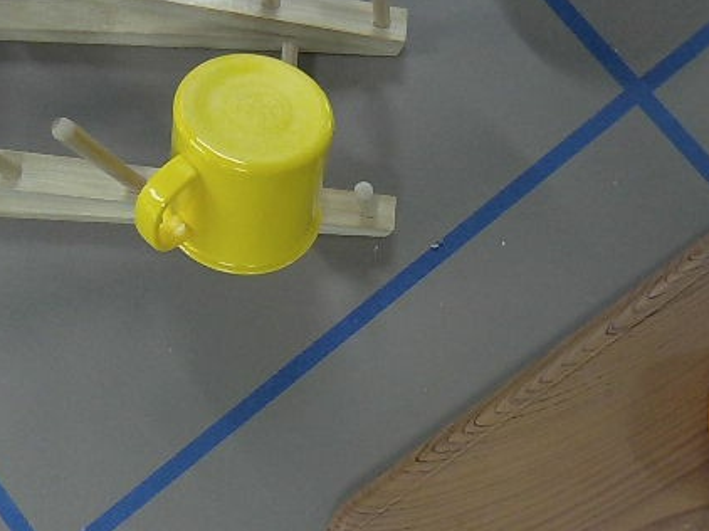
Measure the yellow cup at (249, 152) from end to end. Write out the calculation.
True span ≈ 9.5 cm
Edge pixels: (210, 267), (281, 60)
Span in the image = sqrt((281 - 210)^2 + (267 - 60)^2) = 219 px
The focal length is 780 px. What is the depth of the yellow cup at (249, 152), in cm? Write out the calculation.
Depth = focal length * true span / span in the image = 780 * 9.5 / 219 = 33.8 cm
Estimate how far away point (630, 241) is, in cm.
40.7
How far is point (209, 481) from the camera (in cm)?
40.7
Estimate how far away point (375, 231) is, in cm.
40.2
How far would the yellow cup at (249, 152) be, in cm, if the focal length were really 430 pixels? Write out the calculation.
Depth = focal length * true span / span in the image = 430 * 9.5 / 219 = 18.7 cm
